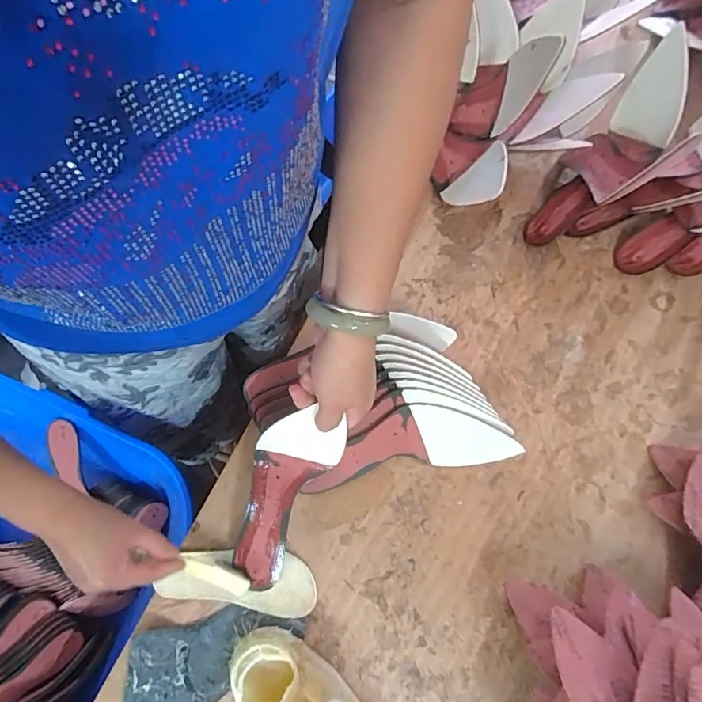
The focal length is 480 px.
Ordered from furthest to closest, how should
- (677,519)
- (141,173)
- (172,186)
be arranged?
(677,519), (172,186), (141,173)

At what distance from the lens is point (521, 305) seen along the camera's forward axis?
0.674m

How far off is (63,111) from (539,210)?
2.133ft

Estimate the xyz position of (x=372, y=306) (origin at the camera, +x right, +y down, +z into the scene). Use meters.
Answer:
(0.013, -0.032, 0.388)

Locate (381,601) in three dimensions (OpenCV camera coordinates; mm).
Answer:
(31, 291, 536)

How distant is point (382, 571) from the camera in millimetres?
548

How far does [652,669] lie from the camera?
0.419 m

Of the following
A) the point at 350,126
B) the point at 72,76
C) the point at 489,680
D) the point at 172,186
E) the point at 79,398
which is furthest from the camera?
the point at 79,398

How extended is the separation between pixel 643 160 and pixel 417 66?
44.0 centimetres

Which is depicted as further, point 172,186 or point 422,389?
point 422,389

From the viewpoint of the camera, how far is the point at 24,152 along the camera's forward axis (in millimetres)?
165

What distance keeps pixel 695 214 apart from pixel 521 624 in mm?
539

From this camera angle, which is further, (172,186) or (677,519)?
(677,519)

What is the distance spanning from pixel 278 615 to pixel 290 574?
0.045 m

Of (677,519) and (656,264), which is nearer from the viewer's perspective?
(677,519)

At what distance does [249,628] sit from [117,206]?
47.3 cm

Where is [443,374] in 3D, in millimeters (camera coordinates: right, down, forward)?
(97, 30, 549)

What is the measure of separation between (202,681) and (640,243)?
0.759 meters

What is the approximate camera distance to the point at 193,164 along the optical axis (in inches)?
8.97

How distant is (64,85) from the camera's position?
6.38 inches

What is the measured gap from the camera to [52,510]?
0.375 m

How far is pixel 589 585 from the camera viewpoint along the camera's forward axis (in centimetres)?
56.4

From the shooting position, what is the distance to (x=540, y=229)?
0.693 m
